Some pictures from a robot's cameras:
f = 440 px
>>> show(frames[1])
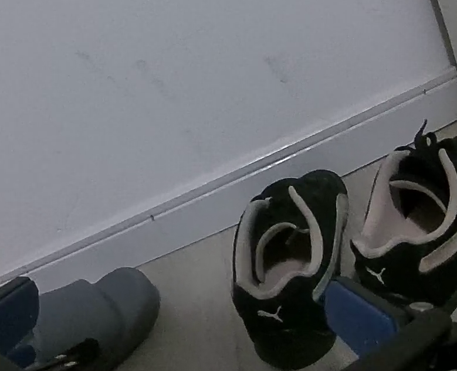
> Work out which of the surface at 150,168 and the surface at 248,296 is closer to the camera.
the surface at 248,296
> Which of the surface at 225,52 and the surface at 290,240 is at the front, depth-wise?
the surface at 290,240
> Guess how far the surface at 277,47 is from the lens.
approx. 446 mm
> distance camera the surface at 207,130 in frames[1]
approx. 475 mm
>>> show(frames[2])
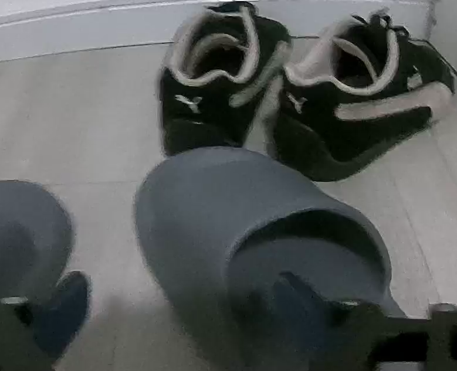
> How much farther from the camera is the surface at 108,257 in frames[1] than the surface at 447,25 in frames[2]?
75 mm
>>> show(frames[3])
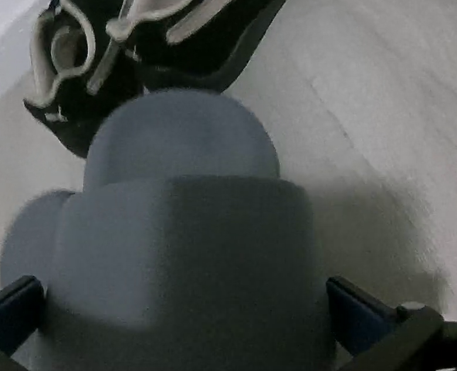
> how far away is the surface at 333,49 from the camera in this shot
approx. 294 mm
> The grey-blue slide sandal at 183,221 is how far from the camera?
approx. 102 mm
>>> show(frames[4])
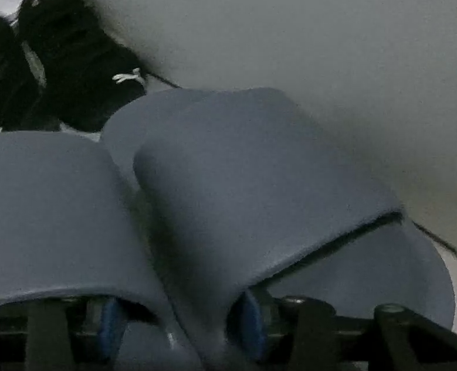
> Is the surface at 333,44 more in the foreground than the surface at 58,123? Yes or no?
yes
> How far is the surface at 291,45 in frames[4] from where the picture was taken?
approx. 238 mm
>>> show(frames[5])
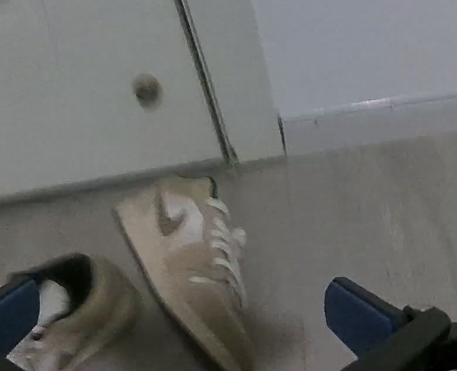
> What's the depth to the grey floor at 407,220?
approx. 426 mm
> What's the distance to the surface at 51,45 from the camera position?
approx. 463 mm
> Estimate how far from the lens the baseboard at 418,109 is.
approx. 508 mm
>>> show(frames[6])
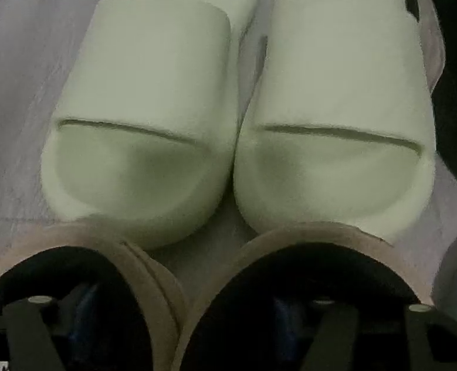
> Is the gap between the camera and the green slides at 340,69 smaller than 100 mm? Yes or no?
no
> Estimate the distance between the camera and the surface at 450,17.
approx. 241 mm
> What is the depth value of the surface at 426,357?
approx. 68 mm
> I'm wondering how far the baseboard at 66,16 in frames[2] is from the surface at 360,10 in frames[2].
approx. 351 mm
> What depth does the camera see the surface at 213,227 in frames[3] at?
approx. 103 mm
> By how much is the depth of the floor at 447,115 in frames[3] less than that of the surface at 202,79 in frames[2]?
46 mm
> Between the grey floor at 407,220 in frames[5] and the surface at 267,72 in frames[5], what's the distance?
approx. 228 mm
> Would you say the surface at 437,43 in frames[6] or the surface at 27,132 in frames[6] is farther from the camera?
the surface at 27,132 in frames[6]
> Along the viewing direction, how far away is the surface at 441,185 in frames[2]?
approx. 309 mm
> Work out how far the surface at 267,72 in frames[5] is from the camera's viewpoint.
approx. 495 mm
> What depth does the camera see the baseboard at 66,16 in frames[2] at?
approx. 462 mm
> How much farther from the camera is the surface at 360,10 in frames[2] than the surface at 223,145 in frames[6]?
244 mm
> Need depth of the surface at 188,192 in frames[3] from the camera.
approx. 106 mm
